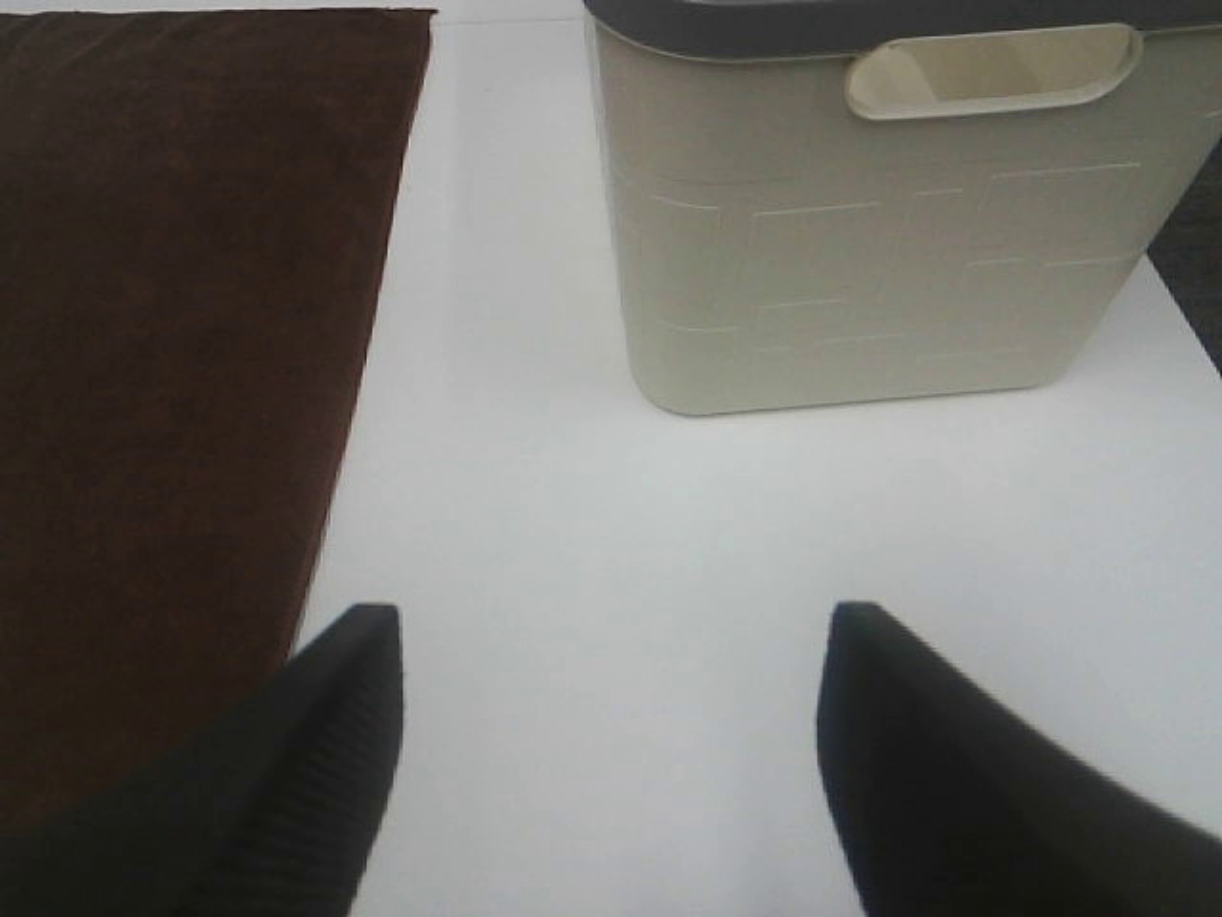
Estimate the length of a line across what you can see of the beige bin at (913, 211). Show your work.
True size ≈ 19.9 cm
Edge pixels: (611, 207), (1171, 207)
Size in pixels = 1171 − 611 = 560 px
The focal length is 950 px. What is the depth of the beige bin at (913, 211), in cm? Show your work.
Distance from the camera = focal length × true size ÷ size in pixels = 950 × 19.9 ÷ 560 = 33.8 cm
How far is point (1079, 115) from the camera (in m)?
0.30
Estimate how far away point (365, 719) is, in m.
0.10
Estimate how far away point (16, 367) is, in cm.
46.2
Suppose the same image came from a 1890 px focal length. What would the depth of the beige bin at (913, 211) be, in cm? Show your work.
Distance from the camera = focal length × true size ÷ size in pixels = 1890 × 19.9 ÷ 560 = 67.2 cm
